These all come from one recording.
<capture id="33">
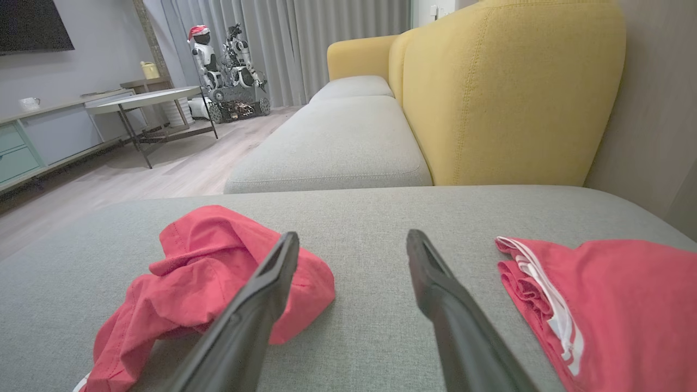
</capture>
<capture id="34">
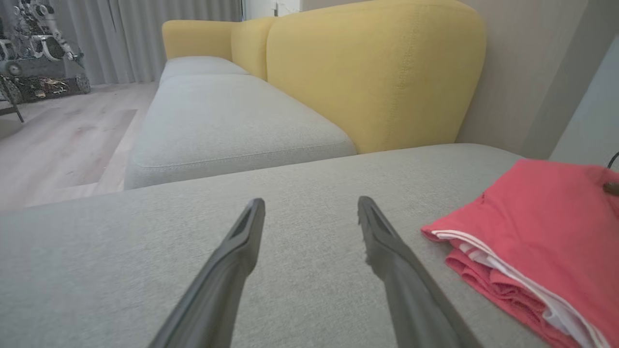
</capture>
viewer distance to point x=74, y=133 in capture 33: 193 centimetres.
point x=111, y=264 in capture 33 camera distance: 37 centimetres.
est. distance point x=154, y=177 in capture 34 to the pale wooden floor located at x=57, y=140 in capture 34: 151 centimetres.
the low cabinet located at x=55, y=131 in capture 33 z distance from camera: 179 centimetres.
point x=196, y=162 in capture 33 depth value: 197 centimetres.
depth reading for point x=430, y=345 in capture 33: 23 centimetres.
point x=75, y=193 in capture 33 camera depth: 170 centimetres.
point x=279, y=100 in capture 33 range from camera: 374 centimetres.
